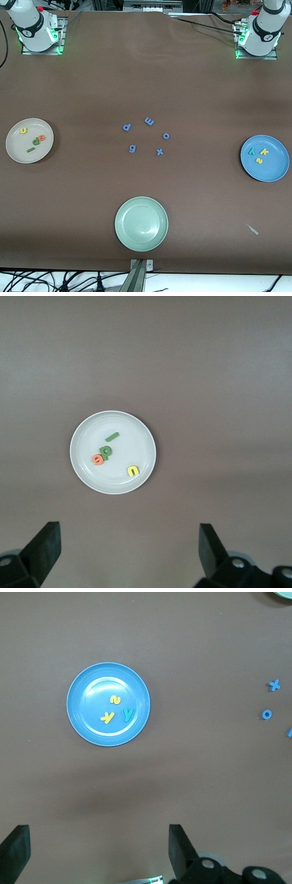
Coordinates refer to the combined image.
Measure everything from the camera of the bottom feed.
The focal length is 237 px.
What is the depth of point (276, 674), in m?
0.592
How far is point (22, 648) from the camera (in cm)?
55.3
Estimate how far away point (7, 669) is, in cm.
55.8
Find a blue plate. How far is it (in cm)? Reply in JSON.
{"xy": [87, 713], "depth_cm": 57.5}
